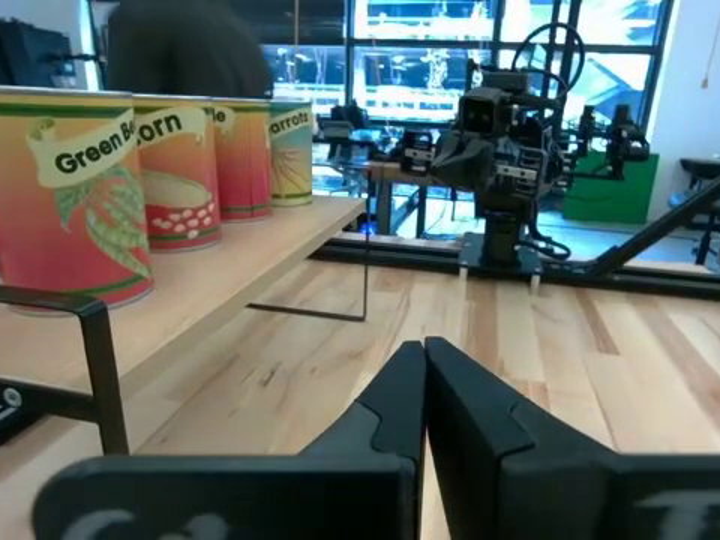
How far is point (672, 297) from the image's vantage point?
683mm

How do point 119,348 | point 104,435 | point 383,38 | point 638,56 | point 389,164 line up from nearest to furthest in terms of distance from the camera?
point 104,435 < point 119,348 < point 389,164 < point 638,56 < point 383,38

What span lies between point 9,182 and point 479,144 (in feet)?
1.544

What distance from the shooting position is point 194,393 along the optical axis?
433mm

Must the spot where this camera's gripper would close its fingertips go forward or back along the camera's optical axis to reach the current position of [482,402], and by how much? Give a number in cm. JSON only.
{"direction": "back", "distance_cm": 3.6}

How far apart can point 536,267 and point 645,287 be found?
0.159 meters

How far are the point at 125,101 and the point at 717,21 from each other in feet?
14.769

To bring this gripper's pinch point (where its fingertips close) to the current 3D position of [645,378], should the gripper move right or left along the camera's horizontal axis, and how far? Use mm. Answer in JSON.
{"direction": "right", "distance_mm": 271}

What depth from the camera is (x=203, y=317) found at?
9.05 inches

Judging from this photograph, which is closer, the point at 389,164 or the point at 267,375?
the point at 267,375

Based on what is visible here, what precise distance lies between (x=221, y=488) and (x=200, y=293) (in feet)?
0.771

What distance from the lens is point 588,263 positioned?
737mm

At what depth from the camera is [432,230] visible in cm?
329.0

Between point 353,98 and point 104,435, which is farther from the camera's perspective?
point 353,98

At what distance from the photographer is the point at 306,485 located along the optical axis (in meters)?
0.036

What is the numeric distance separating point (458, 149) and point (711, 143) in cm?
404.4

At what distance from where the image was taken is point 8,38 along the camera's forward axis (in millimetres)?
3463

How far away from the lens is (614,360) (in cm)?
50.6

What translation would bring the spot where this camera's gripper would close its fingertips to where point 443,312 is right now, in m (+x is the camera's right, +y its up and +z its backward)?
(0.092, -0.034, -0.506)

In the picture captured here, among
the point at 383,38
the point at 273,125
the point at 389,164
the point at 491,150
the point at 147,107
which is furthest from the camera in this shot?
the point at 383,38

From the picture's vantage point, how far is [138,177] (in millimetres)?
249

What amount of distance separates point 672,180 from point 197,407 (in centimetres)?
431.0

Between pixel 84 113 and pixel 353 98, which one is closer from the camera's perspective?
pixel 84 113

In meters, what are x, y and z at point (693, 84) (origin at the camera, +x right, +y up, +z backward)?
(2.491, 1.383, -3.514)

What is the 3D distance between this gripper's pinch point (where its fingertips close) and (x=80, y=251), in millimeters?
185

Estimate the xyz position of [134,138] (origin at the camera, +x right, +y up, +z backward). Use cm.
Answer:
(-11.0, 6.4, -24.1)

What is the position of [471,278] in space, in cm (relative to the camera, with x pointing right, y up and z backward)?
(17.1, -1.3, -73.5)
